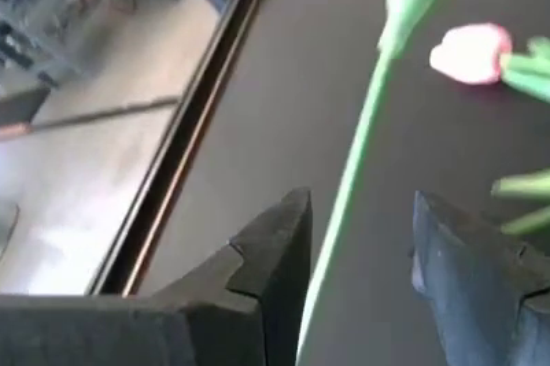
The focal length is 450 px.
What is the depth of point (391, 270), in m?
0.24
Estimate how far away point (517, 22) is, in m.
0.28
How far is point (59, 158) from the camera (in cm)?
288.2
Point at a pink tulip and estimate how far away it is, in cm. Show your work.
Position in the image: (476, 43)
Edge pixels: (431, 54), (506, 54)
Span in the image = 506 − 431 = 75 px
Physical span ≈ 4.6 cm
Depth = focal length × physical span / span in the image = 450 × 4.6 / 75 = 27.6 cm
